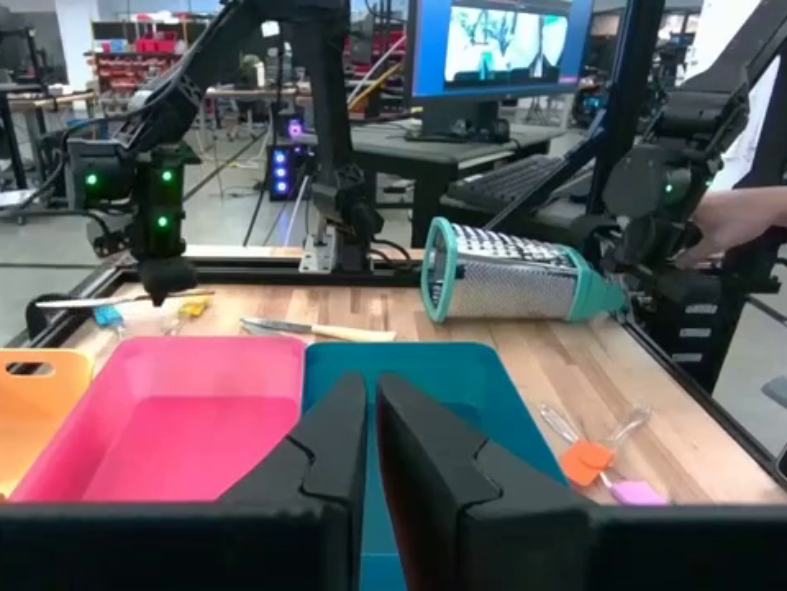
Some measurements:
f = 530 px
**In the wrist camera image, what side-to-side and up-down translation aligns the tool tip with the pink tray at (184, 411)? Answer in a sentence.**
The horizontal and vertical correction to target the pink tray at (184, 411) is 145 mm left and 219 mm down.

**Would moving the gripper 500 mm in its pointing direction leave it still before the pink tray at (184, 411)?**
No.

